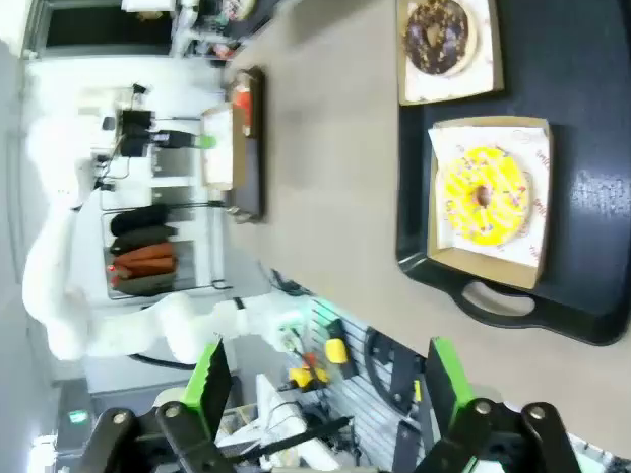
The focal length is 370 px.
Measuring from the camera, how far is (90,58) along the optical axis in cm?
357.2

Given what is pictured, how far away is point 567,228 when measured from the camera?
0.272m

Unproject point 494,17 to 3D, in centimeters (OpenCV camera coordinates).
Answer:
(17.5, -21.8, 28.9)

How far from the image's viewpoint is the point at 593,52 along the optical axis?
0.221 metres

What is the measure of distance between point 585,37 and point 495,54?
3.71 inches

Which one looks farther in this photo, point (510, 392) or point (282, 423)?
point (282, 423)

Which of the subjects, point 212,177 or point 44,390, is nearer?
point 212,177

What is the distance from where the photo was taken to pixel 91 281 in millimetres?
3814

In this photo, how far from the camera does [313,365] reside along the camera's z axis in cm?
100.0

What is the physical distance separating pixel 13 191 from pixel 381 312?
435.9cm

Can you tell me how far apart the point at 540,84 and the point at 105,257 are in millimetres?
4510

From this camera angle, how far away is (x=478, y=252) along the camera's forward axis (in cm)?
33.9

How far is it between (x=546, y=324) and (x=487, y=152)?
0.164 m

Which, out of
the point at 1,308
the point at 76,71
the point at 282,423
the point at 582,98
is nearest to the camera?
the point at 582,98

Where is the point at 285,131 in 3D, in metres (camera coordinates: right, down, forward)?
(-0.064, -0.221, 0.752)

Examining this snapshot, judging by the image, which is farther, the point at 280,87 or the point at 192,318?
the point at 192,318

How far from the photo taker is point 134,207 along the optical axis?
4.023m

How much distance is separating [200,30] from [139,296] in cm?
305.0

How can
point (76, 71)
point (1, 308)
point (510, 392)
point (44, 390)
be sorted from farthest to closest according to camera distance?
point (76, 71), point (44, 390), point (1, 308), point (510, 392)

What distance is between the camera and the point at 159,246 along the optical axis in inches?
159.35

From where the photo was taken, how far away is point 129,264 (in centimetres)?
383.3

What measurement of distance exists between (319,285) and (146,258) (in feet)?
12.484

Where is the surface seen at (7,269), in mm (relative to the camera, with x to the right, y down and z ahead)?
(-3154, 308, 2827)
